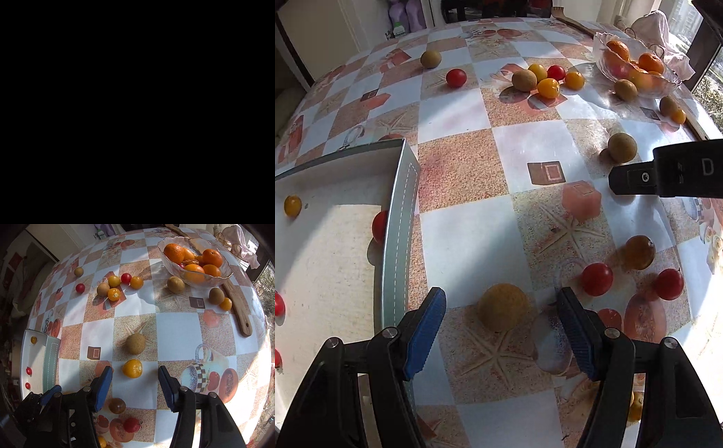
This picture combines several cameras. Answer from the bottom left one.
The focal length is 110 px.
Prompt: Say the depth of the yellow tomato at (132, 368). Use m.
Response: Somewhere near 0.118m.

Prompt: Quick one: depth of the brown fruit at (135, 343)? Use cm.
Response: Looks like 12.1cm.

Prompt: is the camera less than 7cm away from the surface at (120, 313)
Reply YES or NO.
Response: NO

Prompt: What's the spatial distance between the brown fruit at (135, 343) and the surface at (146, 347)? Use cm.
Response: Roughly 2.5cm.

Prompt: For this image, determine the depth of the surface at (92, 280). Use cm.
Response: The depth is 19.5cm.

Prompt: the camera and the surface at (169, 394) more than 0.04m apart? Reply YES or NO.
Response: YES

